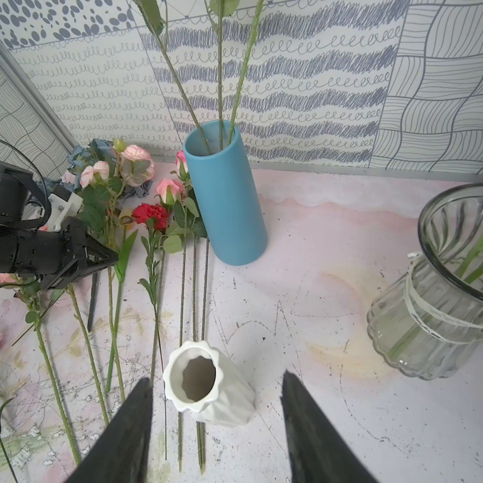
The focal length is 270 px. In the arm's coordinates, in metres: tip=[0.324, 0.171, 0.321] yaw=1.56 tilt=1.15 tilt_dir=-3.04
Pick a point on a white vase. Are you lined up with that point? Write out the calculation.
White vase: at (191, 389)
Where the gripper would land if lowered straight down: (274, 446)
Offset right in the image ~ -0.059 m
Offset up in the image ~ 0.030 m
Image right, in the arm's axes = (cos(yaw), sin(yaw)) = (cos(1.56), sin(1.56)) = (0.011, 1.000)
Image up, in the arm's axes = (-sin(yaw), cos(yaw)) = (-1.000, 0.011)
Move = offset right * image right + offset up * image up = -0.059 * (0.011, 1.000) + 0.030 * (-1.000, 0.011) = (-0.031, -0.059) m
Goal = tip + move = (0.324, 0.171) + (-0.031, -0.059) = (0.293, 0.112) m
Distance to move = sqrt((-0.031)**2 + (-0.059)**2) = 0.067 m
Lined up (within 0.02 m)? 0.067 >= 0.02, so no
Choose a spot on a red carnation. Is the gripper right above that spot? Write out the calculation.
Red carnation: at (146, 212)
Where the gripper would land if lowered straight down: (274, 446)
Offset right in the image ~ -0.191 m
Offset up in the image ~ 0.329 m
Image right, in the arm's axes = (cos(yaw), sin(yaw)) = (cos(1.56), sin(1.56)) = (0.011, 1.000)
Image up, in the arm's axes = (-sin(yaw), cos(yaw)) = (-1.000, 0.011)
Move = offset right * image right + offset up * image up = -0.191 * (0.011, 1.000) + 0.329 * (-1.000, 0.011) = (-0.331, -0.187) m
Goal = tip + move = (0.324, 0.171) + (-0.331, -0.187) = (-0.007, -0.016) m
Distance to move = sqrt((-0.331)**2 + (-0.187)**2) = 0.380 m
Lined up (within 0.02 m)? 0.380 >= 0.02, so no
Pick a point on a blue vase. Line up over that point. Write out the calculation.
Blue vase: at (221, 173)
Where the gripper would land if lowered straight down: (274, 446)
Offset right in the image ~ -0.019 m
Offset up in the image ~ 0.235 m
Image right, in the arm's axes = (cos(yaw), sin(yaw)) = (cos(1.56), sin(1.56)) = (0.011, 1.000)
Image up, in the arm's axes = (-sin(yaw), cos(yaw)) = (-1.000, 0.011)
Move = offset right * image right + offset up * image up = -0.019 * (0.011, 1.000) + 0.235 * (-1.000, 0.011) = (-0.235, -0.016) m
Goal = tip + move = (0.324, 0.171) + (-0.235, -0.016) = (0.089, 0.155) m
Distance to move = sqrt((-0.235)**2 + (-0.016)**2) = 0.236 m
Lined up before moving (within 0.02 m)? 0.236 >= 0.02, so no
